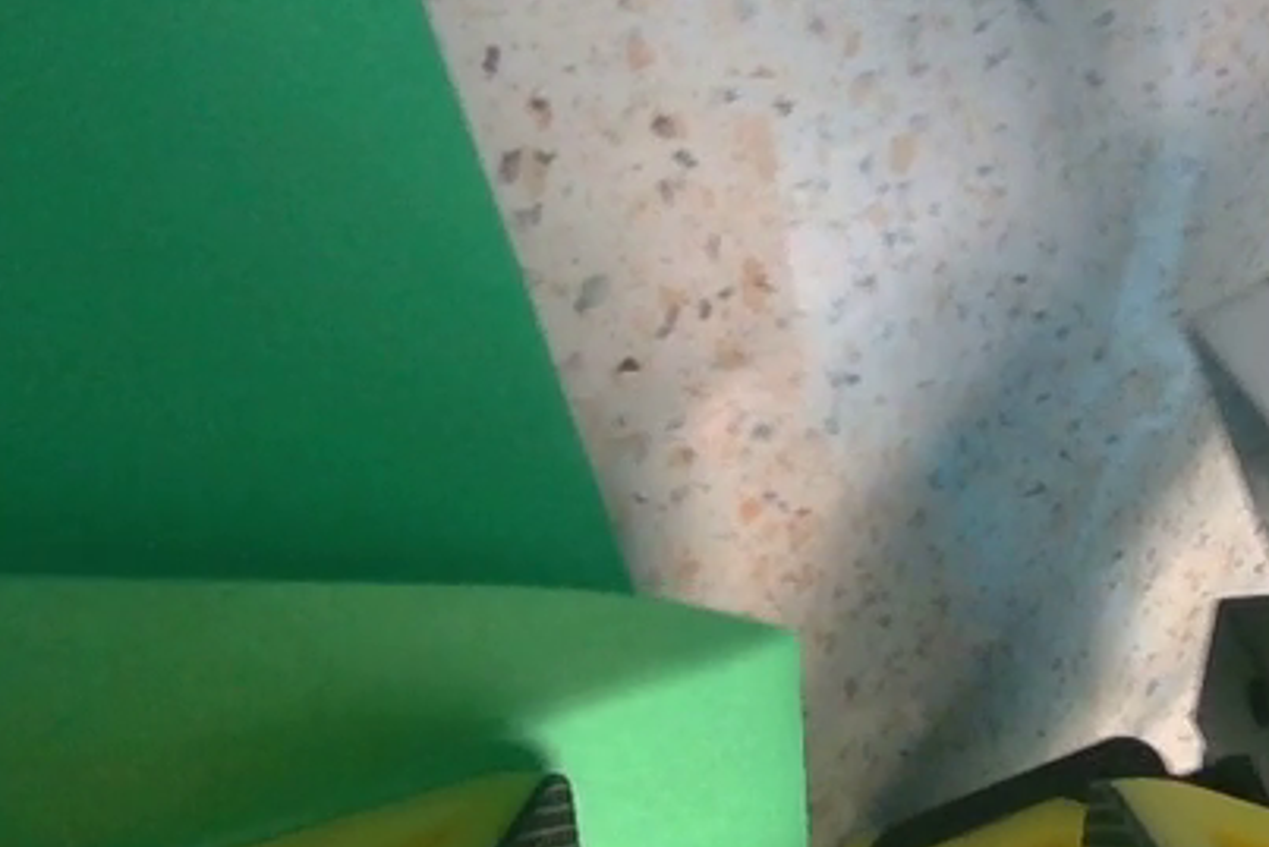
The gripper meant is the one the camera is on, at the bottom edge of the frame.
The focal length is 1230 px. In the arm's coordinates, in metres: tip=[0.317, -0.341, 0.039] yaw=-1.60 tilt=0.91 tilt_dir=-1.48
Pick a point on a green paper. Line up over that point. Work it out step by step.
Green paper: at (165, 288)
Where the gripper would land: (671, 743)
Gap right in the image ≈ -0.028 m
Gap up in the image ≈ 0.045 m
Image right, in the arm's axes = (cos(yaw), sin(yaw)) = (cos(-1.60), sin(-1.60)) = (-0.029, -1.000)
Image up, in the arm's axes = (-sin(yaw), cos(yaw)) = (1.000, -0.029)
Move = gap right × image right + gap up × image up = -0.028 × (-0.029, -1.000) + 0.045 × (1.000, -0.029) = (0.046, 0.027) m
Goal = tip + move = (0.317, -0.341) + (0.046, 0.027) = (0.363, -0.314) m
Length of the move = √(0.046² + 0.027²) = 0.053 m
Lined up before moving (within 0.02 m)? 0.053 ≥ 0.02, so no
